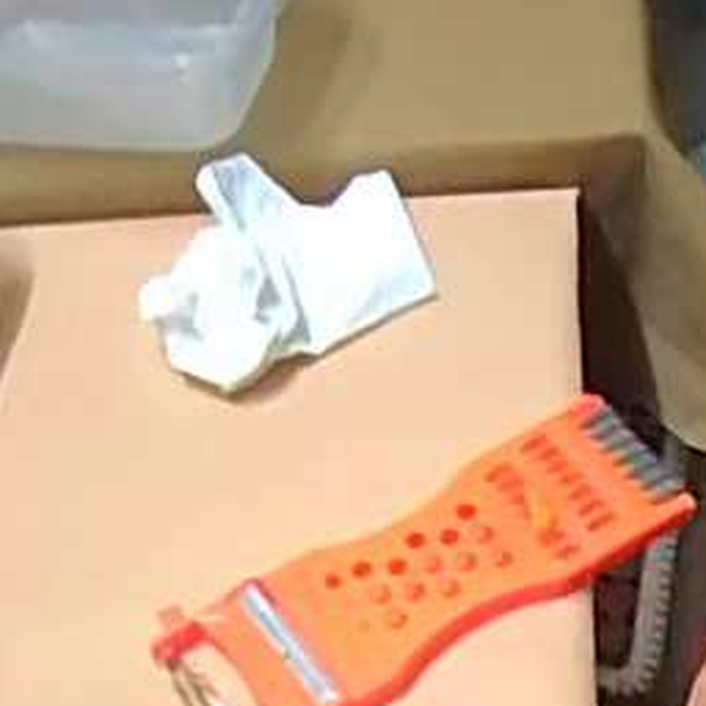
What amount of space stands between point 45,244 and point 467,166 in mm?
170

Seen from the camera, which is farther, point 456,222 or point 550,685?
point 456,222

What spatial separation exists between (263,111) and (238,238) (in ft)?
0.354

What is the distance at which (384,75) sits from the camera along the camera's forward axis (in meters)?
0.660

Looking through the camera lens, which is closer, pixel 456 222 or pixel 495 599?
pixel 495 599

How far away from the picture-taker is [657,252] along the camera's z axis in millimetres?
651

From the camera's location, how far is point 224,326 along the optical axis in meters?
0.587

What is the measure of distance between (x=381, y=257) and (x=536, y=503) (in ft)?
0.422

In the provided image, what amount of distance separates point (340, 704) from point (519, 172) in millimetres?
240

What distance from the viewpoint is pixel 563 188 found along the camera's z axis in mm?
642

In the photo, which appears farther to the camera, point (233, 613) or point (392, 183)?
point (392, 183)

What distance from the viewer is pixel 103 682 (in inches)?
20.35

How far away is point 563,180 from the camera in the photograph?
25.29 inches

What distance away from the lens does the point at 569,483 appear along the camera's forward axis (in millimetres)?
535

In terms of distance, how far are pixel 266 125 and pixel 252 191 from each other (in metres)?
0.063

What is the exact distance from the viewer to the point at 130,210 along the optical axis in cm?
65.2

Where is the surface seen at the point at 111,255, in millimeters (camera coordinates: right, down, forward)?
(-95, -39, 645)

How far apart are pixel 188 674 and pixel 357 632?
0.053m

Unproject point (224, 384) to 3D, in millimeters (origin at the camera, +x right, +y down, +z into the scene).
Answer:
(-45, 11, 587)

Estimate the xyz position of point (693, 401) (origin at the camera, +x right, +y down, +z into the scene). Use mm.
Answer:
(143, 21, 673)

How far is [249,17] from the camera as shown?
66.3 cm
